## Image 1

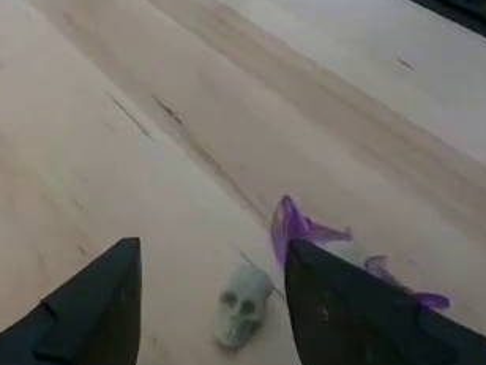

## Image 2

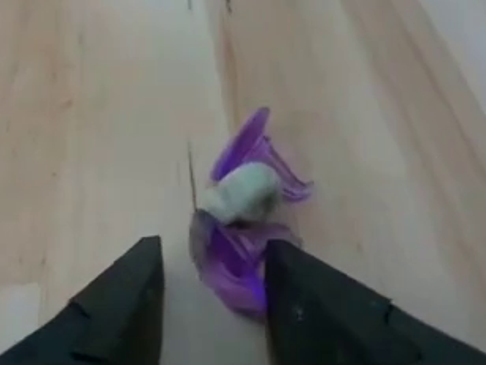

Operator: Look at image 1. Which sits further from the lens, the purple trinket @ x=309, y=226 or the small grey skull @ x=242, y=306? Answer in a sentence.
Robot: Checking the small grey skull @ x=242, y=306 against the purple trinket @ x=309, y=226, the farther from the camera turns out to be the purple trinket.
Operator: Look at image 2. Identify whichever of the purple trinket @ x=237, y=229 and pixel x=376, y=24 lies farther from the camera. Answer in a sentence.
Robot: Between the purple trinket @ x=237, y=229 and pixel x=376, y=24, the more distant from the lens is pixel x=376, y=24.
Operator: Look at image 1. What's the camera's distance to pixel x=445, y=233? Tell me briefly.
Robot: Pixel x=445, y=233 lies at roughly 6.1 inches from the camera.
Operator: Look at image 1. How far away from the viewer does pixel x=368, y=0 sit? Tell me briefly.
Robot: Pixel x=368, y=0 is at a depth of 9.4 inches.
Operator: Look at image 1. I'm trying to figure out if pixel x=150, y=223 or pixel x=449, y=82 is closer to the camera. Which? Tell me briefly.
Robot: Depth-wise, of pixel x=150, y=223 and pixel x=449, y=82, the nearer is pixel x=150, y=223.
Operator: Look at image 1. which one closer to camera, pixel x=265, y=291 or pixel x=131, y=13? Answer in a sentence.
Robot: Comparing how far pixel x=265, y=291 and pixel x=131, y=13 are from the camera, the nearer is pixel x=265, y=291.
